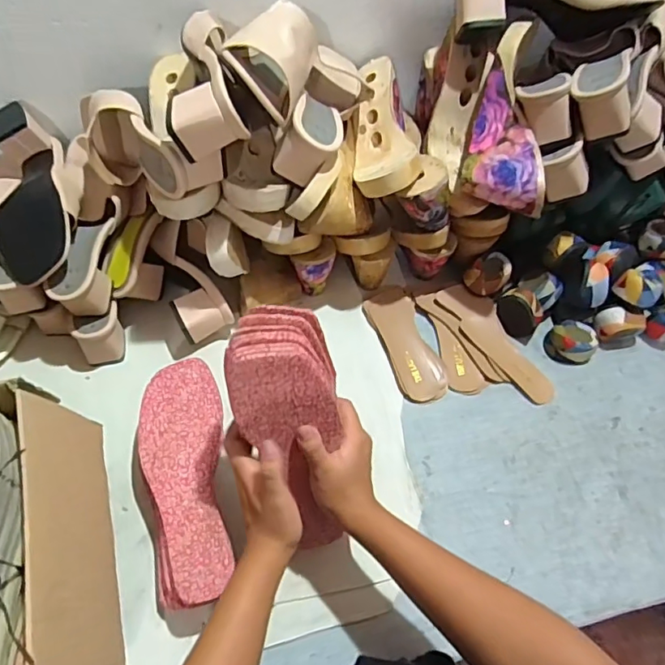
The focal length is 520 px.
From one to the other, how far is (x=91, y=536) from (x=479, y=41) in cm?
66.6

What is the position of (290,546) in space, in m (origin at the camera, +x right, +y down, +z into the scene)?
(-0.034, 0.176, 0.426)

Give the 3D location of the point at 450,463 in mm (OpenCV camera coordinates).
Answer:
(141, 157, 629)

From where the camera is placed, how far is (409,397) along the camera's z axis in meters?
0.664

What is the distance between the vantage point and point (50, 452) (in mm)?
441

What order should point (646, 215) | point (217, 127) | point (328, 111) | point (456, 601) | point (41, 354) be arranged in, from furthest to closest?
1. point (646, 215)
2. point (41, 354)
3. point (328, 111)
4. point (217, 127)
5. point (456, 601)

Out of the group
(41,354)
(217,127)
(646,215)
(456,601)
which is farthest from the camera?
(646,215)

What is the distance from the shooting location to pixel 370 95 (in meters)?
0.662

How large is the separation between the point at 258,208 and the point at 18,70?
0.335 meters

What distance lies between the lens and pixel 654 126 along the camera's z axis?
618mm

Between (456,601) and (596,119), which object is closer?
(456,601)

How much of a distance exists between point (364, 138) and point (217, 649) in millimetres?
566

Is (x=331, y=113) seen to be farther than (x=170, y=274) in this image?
No

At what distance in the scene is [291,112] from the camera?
524mm

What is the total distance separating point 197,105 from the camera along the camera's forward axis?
46.5 cm

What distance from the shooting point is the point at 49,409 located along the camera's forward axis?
465 millimetres

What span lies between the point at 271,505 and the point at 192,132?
0.332 m

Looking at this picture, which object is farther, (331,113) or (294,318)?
(331,113)

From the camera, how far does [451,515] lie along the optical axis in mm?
595

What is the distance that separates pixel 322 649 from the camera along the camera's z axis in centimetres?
50.4

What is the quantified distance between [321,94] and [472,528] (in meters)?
0.542

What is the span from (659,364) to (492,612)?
501 mm

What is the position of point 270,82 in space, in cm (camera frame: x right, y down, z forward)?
(-6.5, -26.2, 55.5)
